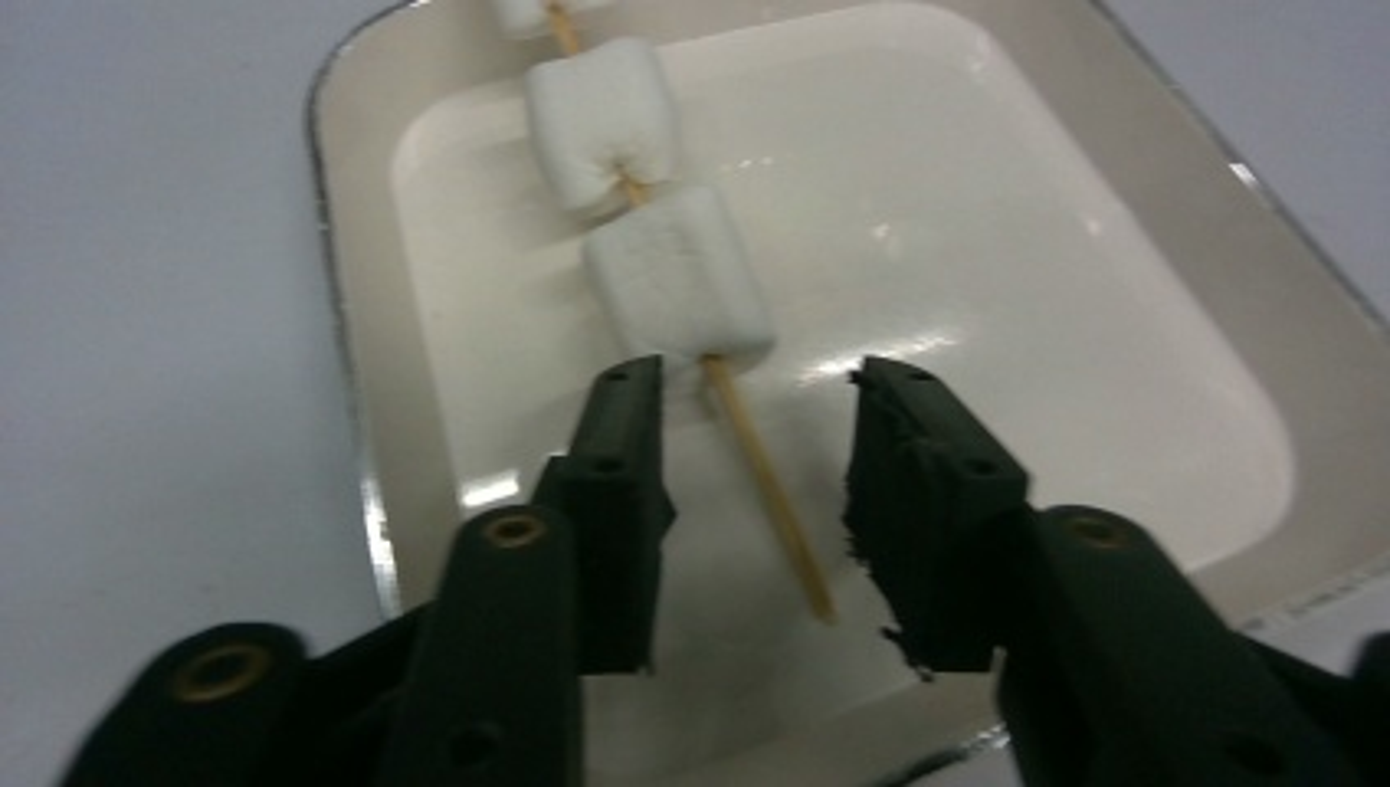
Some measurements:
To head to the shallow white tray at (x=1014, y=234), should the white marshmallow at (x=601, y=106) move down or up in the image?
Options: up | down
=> down
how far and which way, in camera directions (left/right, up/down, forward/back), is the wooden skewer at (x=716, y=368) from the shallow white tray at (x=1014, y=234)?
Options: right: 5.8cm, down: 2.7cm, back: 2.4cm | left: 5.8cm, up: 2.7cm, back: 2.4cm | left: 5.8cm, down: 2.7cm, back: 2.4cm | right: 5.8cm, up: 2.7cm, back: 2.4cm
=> left: 5.8cm, down: 2.7cm, back: 2.4cm
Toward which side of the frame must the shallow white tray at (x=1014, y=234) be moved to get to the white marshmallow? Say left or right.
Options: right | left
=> left
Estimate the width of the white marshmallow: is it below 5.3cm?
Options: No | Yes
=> Yes
